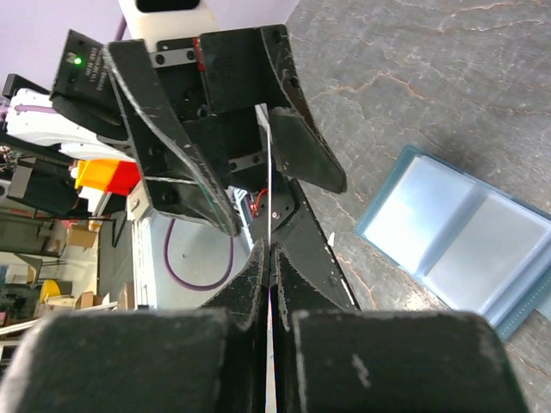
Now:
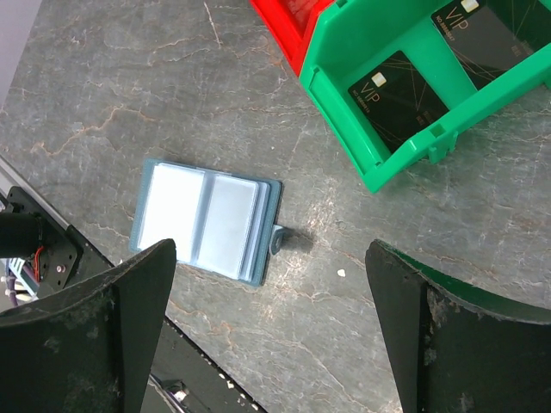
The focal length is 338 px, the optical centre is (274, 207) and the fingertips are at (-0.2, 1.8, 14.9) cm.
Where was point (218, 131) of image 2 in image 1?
[511, 135]
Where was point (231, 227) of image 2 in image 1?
[488, 262]
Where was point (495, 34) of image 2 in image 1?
out of view
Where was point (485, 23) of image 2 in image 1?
out of view
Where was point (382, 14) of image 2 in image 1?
out of view
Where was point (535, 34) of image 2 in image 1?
out of view
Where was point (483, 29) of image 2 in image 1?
out of view
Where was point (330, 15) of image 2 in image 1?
out of view
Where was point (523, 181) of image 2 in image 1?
out of view
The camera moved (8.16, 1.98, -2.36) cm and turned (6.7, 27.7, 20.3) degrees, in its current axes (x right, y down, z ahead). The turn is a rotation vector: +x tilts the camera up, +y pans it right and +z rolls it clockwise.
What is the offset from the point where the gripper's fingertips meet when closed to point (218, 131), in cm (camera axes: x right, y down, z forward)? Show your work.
In image 1: (511, 135)
Lens distortion: small
With the camera's turn undone = (511, 135) rotated by (-6.7, -27.7, -20.3) degrees = (293, 146)
Disparity in x = 293 - 218 = 75 px
Pixels from centre = 293 - 274 = 19 px
Depth = (focal length · move right - pixels from centre · move ahead) / disparity = (338 · 8.16 - 19 · (-2.36)) / 75 = (2758.08 - (-44.84)) / 75 = 2802.92 / 75 = 37.4 cm
Right of the camera = (x - centre x) · depth / focal length = (218 - 274) · 37.4 / 338 = -6.2 cm
Down from the camera = (y - centre y) · depth / focal length = (131 - 207) · 37.4 / 338 = -8.4 cm
Offset = (right, down, depth) - fingertips = (-6.2, -8.4, 37.4) - (-0.2, 1.8, 14.9) = (-6.0, -10.2, 22.5) cm
Between the fingers? no
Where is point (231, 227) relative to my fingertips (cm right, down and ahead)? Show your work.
In image 1: (488, 262)
Lens distortion: small
With the camera's turn undone = (488, 262) rotated by (-6.7, -27.7, -20.3) degrees = (316, 250)
Disparity in x = 316 - 231 = 85 px
Pixels from centre = 316 - 274 = 42 px
Depth = (focal length · move right - pixels from centre · move ahead) / disparity = (338 · 8.16 - 42 · (-2.36)) / 85 = (2758.08 - (-99.12)) / 85 = 2857.2 / 85 = 33.6 cm
Right of the camera = (x - centre x) · depth / focal length = (231 - 274) · 33.6 / 338 = -4.3 cm
Down from the camera = (y - centre y) · depth / focal length = (227 - 207) · 33.6 / 338 = 2.0 cm
Offset = (right, down, depth) - fingertips = (-4.3, 2.0, 33.6) - (-0.2, 1.8, 14.9) = (-4.1, 0.2, 18.7) cm
Between the fingers? no
